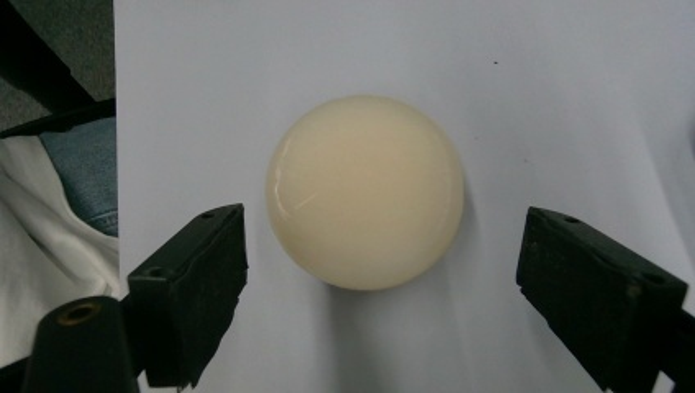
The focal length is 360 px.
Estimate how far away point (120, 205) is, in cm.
15.1
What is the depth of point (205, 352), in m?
0.071
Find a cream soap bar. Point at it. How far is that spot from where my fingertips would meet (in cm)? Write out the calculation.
Where the fingertips would meet: pixel (375, 217), depth ≈ 11.2 cm
Cream soap bar: pixel (366, 190), depth ≈ 10.9 cm
Ahead = object depth − fingertip depth = 10.9 − 11.2 = -0.3 cm
Right of the fingertips ≈ -0.3 cm
Down from the fingertips ≈ -0.8 cm
Total distance = √(ahead² + right² + down²) = √((-0.3)² + (-0.3)² + (-0.8)²) = 0.9 cm
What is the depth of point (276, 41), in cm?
16.5
